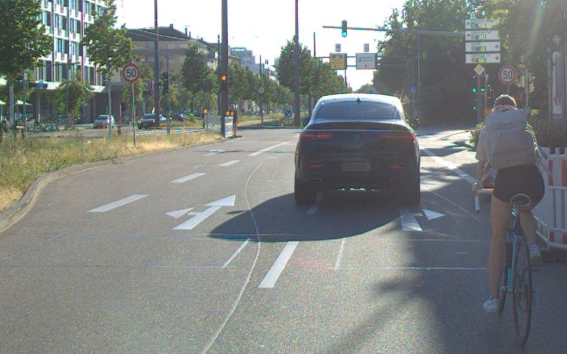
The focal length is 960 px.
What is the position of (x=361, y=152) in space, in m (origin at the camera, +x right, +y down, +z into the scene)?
(1.16, -0.35, 14.21)

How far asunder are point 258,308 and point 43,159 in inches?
678

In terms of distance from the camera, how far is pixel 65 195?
17.4 m

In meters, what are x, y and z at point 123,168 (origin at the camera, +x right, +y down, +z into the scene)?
(-4.05, -0.23, 25.26)

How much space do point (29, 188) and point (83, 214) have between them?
306 centimetres

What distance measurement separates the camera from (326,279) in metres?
8.78

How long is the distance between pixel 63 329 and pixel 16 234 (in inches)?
214

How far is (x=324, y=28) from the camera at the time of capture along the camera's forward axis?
163ft

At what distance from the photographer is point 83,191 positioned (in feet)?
59.9

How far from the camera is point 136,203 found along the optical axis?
16.0 metres

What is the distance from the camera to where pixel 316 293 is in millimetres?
8065

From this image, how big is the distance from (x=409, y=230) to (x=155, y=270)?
4025 millimetres

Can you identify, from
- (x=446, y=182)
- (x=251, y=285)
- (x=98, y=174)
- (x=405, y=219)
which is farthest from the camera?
(x=98, y=174)

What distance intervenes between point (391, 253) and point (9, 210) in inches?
236

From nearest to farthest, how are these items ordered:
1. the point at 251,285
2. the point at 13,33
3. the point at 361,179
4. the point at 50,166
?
the point at 251,285 → the point at 361,179 → the point at 50,166 → the point at 13,33

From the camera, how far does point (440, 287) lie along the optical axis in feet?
26.8

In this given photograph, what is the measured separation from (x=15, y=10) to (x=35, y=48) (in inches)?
56.8

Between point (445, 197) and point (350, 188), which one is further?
point (445, 197)

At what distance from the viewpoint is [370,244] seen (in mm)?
10970

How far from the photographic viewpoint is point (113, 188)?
1898cm

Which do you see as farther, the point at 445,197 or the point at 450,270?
the point at 445,197

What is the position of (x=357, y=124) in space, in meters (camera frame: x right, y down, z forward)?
(1.10, -0.74, 14.30)
